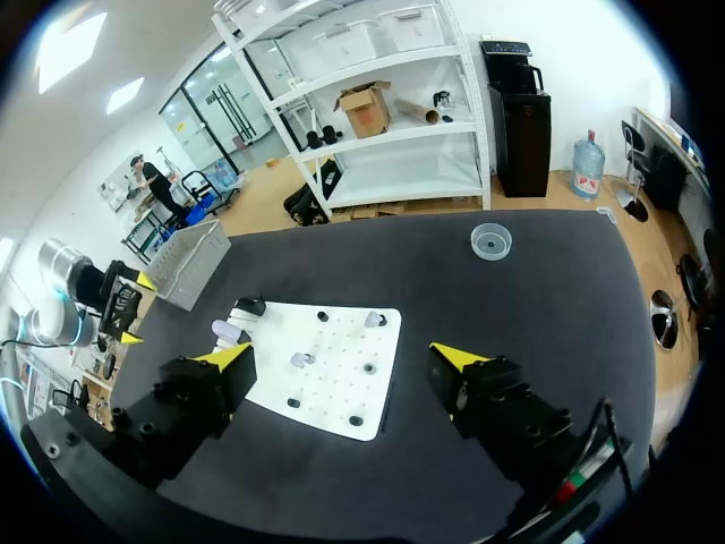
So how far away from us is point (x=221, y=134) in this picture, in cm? ~294.3 cm
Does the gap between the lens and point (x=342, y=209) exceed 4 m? No
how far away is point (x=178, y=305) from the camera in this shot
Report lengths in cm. ~45.2 cm
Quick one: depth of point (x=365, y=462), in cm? ~18.3 cm
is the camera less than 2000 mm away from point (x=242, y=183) No
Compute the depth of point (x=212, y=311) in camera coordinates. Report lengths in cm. ~43.6 cm
